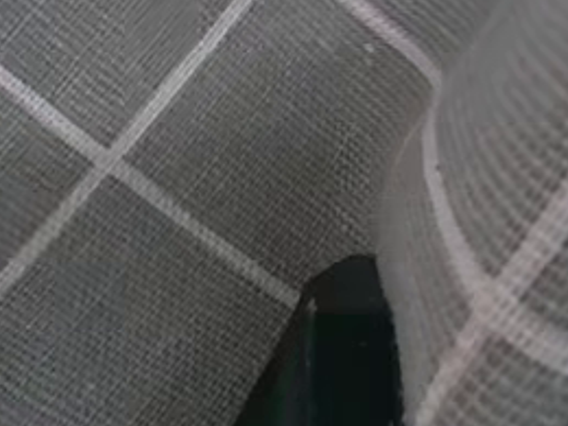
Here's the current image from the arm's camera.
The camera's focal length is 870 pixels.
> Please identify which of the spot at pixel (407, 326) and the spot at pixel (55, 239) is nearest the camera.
Between the spot at pixel (407, 326) and the spot at pixel (55, 239), the one more in the foreground is the spot at pixel (407, 326).
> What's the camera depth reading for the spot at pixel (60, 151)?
The camera's distance to the spot at pixel (60, 151) comes out to 93 millimetres.
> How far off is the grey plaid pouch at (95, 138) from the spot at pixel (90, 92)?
From the spot at pixel (90, 92) to the grey plaid pouch at (95, 138) it is 5 millimetres.
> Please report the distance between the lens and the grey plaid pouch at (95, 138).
The range from the camera to the grey plaid pouch at (95, 138) is 94 millimetres.
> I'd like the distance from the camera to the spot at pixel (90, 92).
The distance from the camera to the spot at pixel (90, 92) is 95 millimetres.
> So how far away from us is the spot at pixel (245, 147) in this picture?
Along the camera's viewing axis, the spot at pixel (245, 147) is 98 millimetres out.
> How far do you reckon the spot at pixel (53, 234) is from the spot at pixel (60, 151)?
The distance separating the spot at pixel (53, 234) and the spot at pixel (60, 151) is roughly 9 millimetres.
